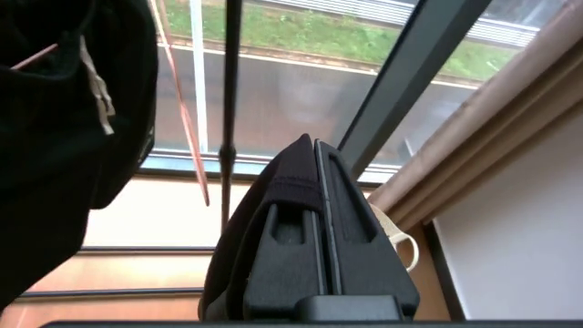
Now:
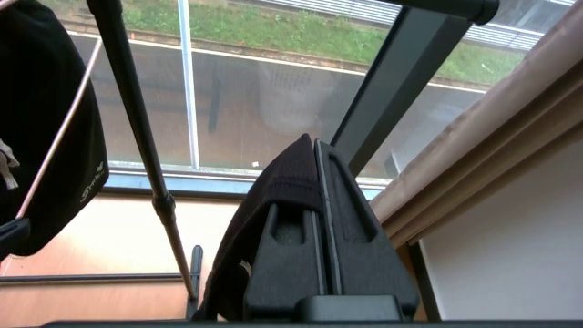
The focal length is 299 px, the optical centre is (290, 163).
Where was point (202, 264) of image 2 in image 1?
hidden
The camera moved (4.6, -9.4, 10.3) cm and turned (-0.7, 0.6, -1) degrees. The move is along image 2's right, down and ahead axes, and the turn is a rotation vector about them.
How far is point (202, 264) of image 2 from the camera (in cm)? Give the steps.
In image 1: hidden, so can't triangulate
Depth by eye: about 100.2 cm
